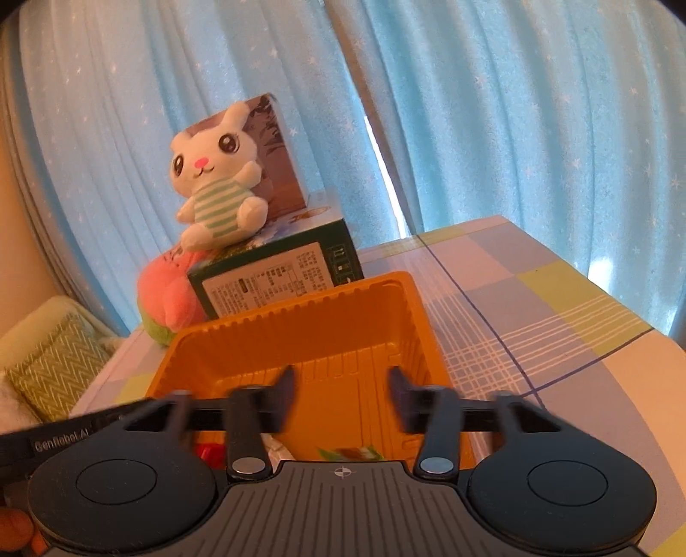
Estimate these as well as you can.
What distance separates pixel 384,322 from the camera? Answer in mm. 319 mm
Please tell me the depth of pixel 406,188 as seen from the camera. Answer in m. 0.579 m
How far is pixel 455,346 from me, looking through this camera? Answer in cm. 30.7 cm
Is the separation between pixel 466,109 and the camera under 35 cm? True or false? false
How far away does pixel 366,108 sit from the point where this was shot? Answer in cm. 50.0 cm
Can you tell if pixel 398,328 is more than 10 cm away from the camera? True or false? true
